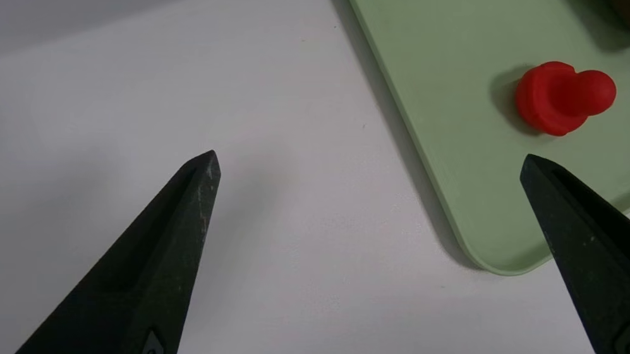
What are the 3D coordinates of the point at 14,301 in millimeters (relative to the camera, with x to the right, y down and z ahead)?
(-145, 61, 204)

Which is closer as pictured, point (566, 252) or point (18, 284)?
point (566, 252)

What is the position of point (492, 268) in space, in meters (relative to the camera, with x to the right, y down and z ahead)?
(0.104, 0.054, 0.231)

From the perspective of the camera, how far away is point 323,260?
0.749 ft

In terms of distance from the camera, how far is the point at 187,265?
98 millimetres

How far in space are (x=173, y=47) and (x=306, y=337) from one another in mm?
176

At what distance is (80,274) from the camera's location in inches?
8.27

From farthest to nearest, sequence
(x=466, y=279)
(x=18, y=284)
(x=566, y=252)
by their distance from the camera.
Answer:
(x=466, y=279)
(x=18, y=284)
(x=566, y=252)

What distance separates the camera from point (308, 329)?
22.3 centimetres

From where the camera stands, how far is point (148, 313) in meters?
0.08

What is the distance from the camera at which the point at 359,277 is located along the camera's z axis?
230 millimetres

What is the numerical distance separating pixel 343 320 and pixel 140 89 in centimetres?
16.8

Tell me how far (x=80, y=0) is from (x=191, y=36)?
0.06 meters

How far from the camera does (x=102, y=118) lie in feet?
0.72

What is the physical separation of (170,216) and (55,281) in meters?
0.15

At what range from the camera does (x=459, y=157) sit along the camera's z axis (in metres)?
0.24

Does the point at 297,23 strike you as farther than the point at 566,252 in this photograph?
Yes

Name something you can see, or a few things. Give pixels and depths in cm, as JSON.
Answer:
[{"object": "small red toy", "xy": [563, 97], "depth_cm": 23.1}]
